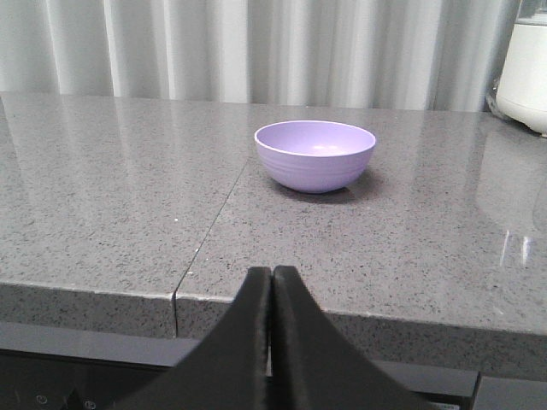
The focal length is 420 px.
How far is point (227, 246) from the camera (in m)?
0.37
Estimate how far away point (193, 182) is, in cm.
49.6
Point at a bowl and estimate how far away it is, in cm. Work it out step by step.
Pixel: (314, 157)
Edges: (260, 157), (370, 157)
Span in pixels = 370 − 260 = 110 px
Real span ≈ 11.5 cm
Distance = focal length × real span ÷ span in pixels = 420 × 11.5 ÷ 110 = 43.9 cm
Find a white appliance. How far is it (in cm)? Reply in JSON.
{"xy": [521, 98], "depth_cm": 68.7}
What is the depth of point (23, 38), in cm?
94.1
